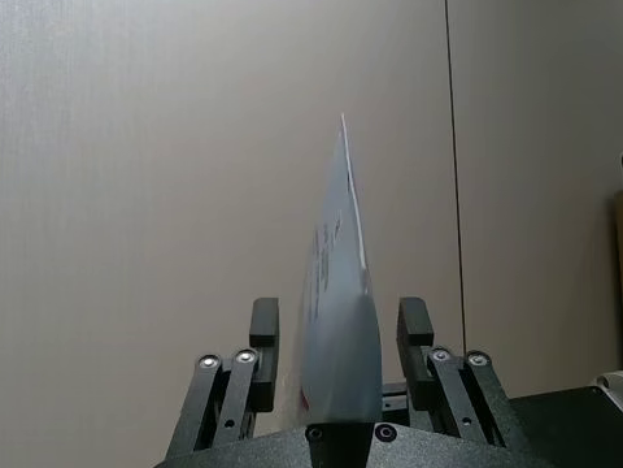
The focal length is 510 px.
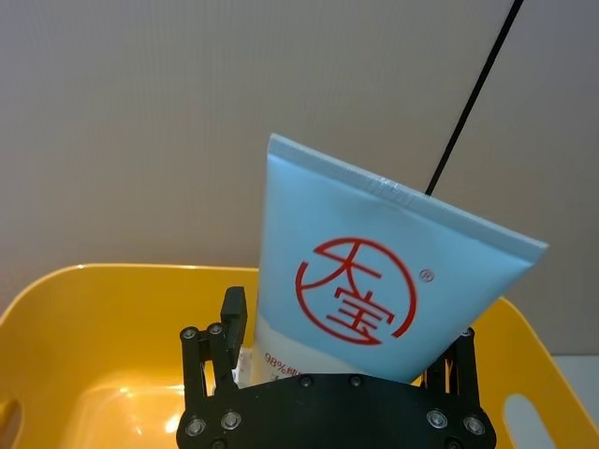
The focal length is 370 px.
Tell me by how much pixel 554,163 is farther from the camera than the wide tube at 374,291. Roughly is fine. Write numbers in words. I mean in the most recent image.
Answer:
ten centimetres
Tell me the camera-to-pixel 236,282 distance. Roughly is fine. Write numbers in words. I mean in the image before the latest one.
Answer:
forty-four centimetres
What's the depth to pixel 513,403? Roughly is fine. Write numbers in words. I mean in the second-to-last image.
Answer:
twenty-three centimetres
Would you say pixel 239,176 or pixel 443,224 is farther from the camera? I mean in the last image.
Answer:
pixel 239,176
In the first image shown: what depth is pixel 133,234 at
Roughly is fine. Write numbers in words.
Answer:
thirty-nine centimetres
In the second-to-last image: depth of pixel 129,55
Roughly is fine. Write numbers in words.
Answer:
forty centimetres
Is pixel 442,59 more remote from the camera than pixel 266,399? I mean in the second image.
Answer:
yes
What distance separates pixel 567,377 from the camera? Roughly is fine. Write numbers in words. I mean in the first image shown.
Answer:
seventy-eight centimetres
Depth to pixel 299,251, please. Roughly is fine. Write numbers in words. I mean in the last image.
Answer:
eleven centimetres
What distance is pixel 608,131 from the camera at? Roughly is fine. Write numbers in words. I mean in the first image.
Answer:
ninety-four centimetres
